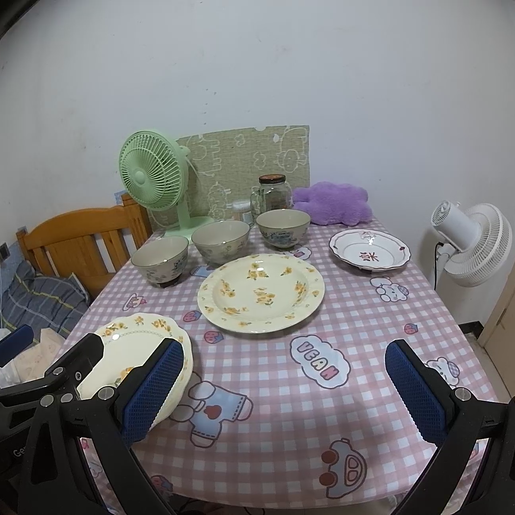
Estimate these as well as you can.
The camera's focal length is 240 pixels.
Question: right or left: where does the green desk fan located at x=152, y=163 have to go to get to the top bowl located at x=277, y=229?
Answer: right

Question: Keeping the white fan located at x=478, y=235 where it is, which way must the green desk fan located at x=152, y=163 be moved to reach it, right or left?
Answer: right

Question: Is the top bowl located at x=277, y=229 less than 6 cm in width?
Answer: no

